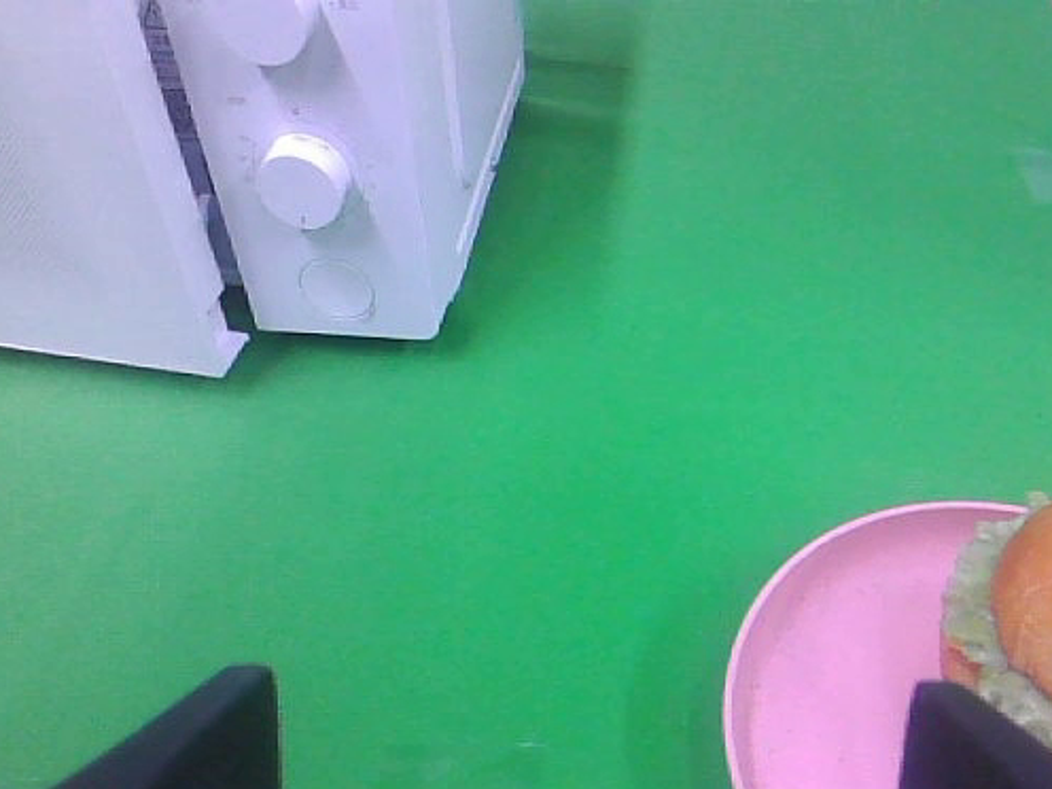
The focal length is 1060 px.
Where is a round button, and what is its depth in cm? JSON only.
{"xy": [306, 181], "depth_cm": 44.4}
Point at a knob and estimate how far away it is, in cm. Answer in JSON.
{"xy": [268, 32], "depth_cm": 39.7}
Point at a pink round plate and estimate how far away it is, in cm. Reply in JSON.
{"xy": [838, 637], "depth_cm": 41.5}
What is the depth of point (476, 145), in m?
0.57
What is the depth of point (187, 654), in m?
0.42
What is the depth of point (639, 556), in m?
0.45
